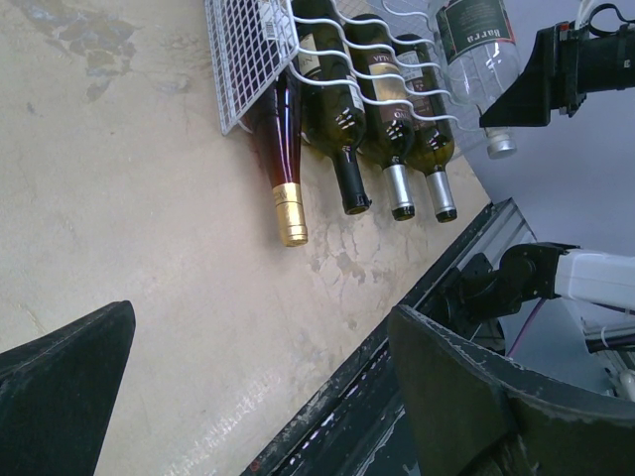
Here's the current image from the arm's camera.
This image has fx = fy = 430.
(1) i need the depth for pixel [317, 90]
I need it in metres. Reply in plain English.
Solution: Pixel [317, 90] sits 0.510 metres from the camera.
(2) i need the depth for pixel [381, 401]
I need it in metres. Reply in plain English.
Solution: Pixel [381, 401] sits 0.487 metres from the camera.
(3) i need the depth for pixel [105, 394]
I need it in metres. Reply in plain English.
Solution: Pixel [105, 394] sits 0.118 metres from the camera.
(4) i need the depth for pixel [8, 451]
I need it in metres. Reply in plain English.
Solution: Pixel [8, 451] sits 0.075 metres from the camera.
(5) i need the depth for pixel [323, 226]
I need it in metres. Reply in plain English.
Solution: Pixel [323, 226] sits 0.528 metres from the camera.
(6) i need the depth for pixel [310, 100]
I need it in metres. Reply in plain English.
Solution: Pixel [310, 100] sits 0.518 metres from the camera.
